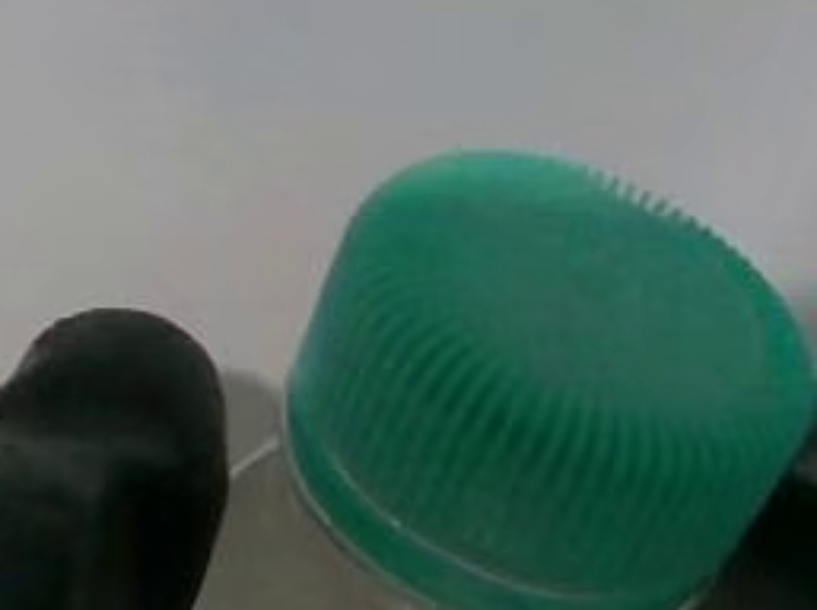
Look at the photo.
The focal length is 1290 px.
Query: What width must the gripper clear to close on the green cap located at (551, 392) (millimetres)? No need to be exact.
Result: 30 millimetres
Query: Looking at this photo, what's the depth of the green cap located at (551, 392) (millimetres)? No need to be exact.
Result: 74 millimetres
